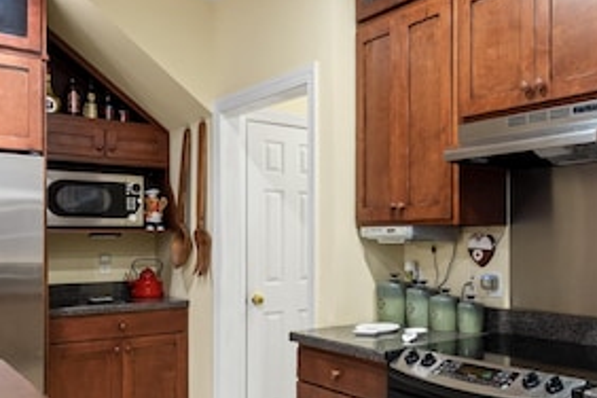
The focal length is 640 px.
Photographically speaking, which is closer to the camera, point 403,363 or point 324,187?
point 403,363

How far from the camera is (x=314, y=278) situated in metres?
3.12

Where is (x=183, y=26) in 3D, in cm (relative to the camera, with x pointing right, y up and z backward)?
(-63, 100, -412)

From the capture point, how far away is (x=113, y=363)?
419cm

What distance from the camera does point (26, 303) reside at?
3779 mm

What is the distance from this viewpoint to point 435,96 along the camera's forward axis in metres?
2.60

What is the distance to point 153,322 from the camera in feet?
14.2

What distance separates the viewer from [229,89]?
13.1 feet

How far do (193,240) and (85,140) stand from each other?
871mm

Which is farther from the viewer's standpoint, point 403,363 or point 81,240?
point 81,240

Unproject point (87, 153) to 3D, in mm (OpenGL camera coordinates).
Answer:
(-1236, 262, -4366)

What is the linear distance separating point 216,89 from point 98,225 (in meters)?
1.14

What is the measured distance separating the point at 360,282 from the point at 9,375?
4.68 feet

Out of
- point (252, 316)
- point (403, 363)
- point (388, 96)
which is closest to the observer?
point (403, 363)

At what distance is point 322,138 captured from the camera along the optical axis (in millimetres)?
3089

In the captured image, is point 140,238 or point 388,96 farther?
point 140,238

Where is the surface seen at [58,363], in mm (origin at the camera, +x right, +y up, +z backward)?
(-1322, -953, -4018)

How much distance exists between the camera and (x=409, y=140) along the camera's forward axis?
2.72m

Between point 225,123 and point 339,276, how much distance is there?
1456 millimetres

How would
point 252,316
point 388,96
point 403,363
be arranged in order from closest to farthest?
point 403,363, point 388,96, point 252,316

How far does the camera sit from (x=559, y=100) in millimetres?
2061

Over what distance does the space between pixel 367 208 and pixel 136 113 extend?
7.38ft

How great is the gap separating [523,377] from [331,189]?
4.91 feet
